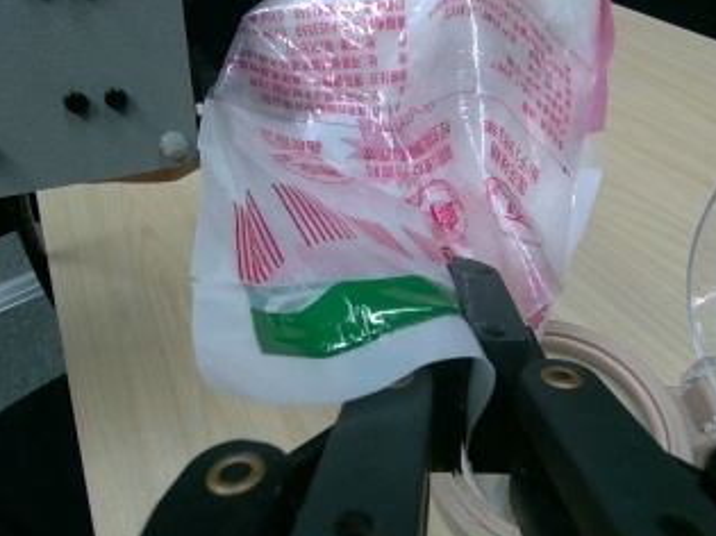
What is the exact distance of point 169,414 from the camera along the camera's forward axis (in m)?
0.280

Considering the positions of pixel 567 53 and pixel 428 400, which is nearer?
pixel 428 400

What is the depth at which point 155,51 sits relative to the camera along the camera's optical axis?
3.85 inches

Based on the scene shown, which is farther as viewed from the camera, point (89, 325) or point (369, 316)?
point (89, 325)

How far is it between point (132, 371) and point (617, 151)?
1.198ft

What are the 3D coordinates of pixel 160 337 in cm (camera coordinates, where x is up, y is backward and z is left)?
(-4.3, -31.7, 12.1)

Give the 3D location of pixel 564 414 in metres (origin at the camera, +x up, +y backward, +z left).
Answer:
(-0.019, -0.062, -0.027)

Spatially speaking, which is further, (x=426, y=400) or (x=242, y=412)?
(x=242, y=412)

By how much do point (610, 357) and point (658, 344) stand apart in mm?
125

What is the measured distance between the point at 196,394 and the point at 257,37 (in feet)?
0.702

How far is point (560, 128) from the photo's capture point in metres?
0.129

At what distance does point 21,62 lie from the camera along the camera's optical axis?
0.091m

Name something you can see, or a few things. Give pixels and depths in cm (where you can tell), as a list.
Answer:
- green strip [348, 312]: 7.8 cm
- film [401, 166]

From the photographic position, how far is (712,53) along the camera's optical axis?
0.425m

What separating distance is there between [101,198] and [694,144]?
471 millimetres

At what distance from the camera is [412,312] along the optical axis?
79 mm

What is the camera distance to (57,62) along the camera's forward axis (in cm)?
9.3

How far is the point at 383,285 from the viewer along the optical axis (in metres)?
0.083
